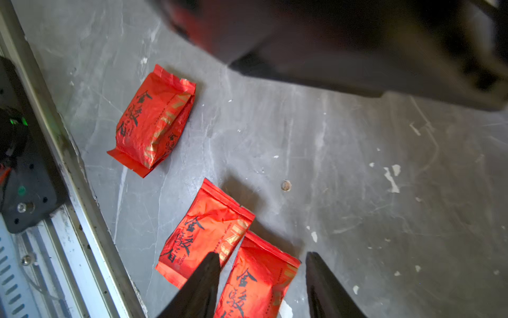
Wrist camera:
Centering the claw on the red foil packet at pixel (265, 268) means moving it 0.5 centimetres right and 6.4 centimetres down.
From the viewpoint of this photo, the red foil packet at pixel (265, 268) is 15.9 centimetres away.
